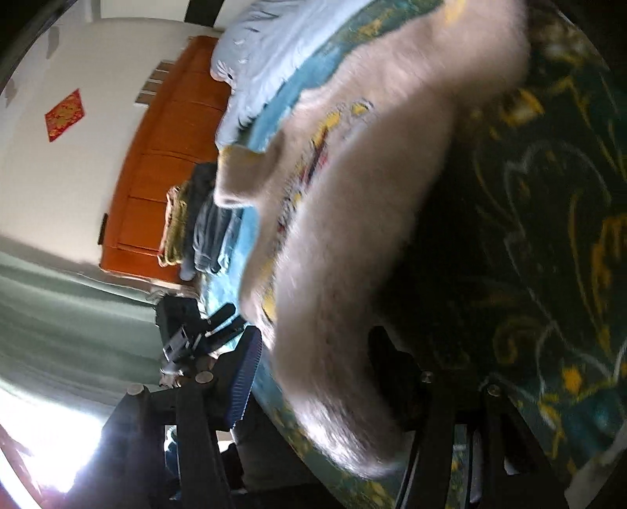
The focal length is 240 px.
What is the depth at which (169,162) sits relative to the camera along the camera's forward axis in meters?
1.031

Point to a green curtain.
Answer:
[59,313]

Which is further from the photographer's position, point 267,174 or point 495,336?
point 267,174

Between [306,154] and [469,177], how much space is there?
0.200 metres

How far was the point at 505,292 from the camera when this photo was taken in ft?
0.282

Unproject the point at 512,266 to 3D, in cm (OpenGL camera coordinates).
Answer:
(9.5, 0.1, -8.4)

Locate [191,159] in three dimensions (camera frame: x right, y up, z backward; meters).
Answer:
(-0.649, 0.591, -1.081)

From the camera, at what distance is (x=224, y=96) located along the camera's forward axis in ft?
3.568

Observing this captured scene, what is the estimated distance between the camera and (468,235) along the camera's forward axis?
108mm

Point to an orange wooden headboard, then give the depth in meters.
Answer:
(165, 165), 1.023 meters

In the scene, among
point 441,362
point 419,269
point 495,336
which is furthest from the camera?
point 419,269

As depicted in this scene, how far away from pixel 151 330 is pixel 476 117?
1.573 metres

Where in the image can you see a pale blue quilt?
[270,51]

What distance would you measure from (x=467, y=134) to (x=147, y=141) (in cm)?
145.3

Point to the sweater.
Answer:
[353, 235]

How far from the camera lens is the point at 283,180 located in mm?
301

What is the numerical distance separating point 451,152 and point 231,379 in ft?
0.553

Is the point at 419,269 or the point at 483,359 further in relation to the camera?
the point at 419,269

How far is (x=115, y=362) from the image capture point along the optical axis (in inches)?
40.29

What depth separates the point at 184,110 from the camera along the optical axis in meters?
1.008

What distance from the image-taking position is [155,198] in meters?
1.028
